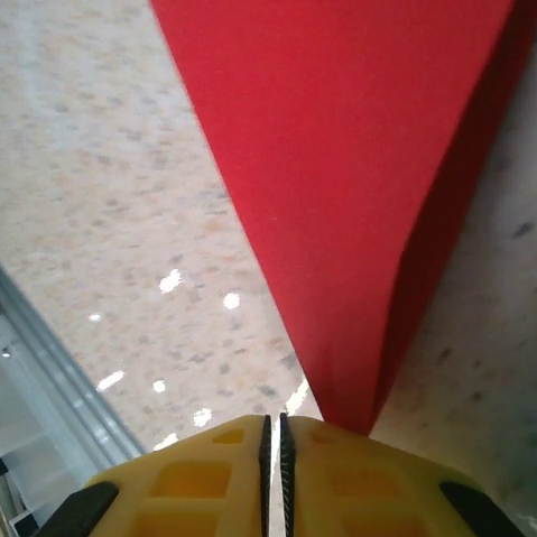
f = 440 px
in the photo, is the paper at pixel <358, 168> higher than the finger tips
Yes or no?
Yes
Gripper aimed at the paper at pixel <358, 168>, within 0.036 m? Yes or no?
No
